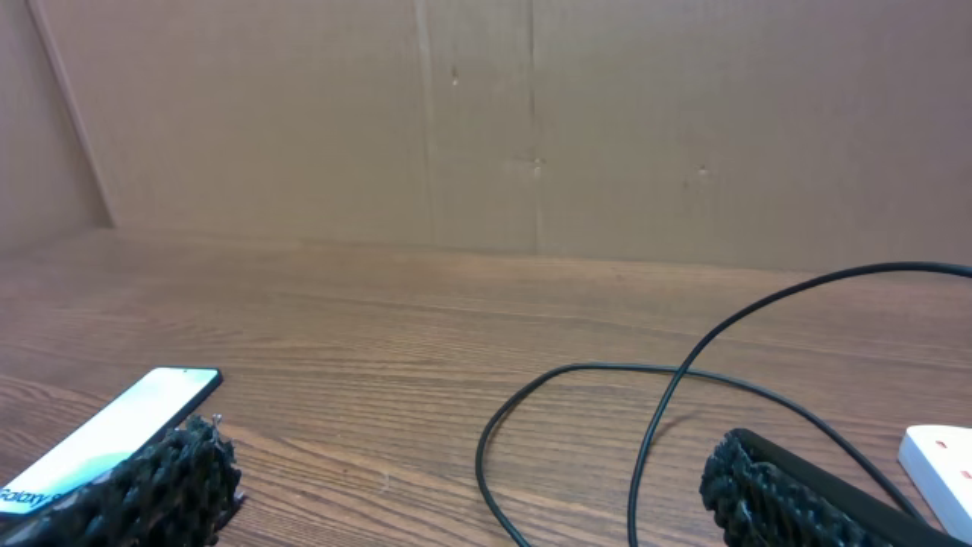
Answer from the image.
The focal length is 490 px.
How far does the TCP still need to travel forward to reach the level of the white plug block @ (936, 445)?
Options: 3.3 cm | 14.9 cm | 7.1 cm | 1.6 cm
14.9 cm

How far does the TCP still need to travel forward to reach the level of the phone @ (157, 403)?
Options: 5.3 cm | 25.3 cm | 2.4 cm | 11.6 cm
25.3 cm

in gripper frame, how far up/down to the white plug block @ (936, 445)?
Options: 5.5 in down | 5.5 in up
5.5 in down

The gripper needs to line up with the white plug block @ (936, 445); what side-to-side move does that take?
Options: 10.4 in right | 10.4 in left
10.4 in right

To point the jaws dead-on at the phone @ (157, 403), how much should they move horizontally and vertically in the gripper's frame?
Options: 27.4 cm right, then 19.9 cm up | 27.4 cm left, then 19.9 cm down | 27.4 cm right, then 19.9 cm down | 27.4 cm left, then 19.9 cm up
27.4 cm left, then 19.9 cm down

